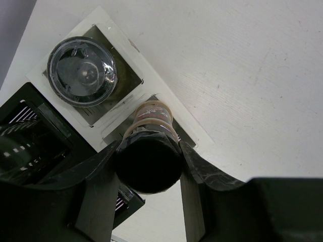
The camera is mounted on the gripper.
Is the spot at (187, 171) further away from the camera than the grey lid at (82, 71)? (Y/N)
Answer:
N
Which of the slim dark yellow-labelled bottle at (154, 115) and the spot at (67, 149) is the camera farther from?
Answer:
The spot at (67, 149)
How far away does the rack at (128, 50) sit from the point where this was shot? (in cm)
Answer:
About 20.1 centimeters
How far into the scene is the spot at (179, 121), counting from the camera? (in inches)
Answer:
About 8.5 inches
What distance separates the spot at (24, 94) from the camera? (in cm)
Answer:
About 20.8 centimeters
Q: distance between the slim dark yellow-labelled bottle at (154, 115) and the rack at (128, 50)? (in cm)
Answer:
About 8.5 centimeters
